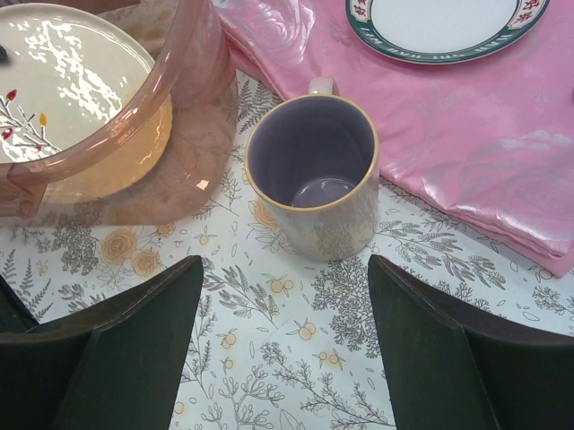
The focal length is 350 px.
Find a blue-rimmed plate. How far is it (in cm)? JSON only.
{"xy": [427, 31], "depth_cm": 36.7}
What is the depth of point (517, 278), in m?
0.271
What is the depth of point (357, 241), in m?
0.278
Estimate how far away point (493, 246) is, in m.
0.284
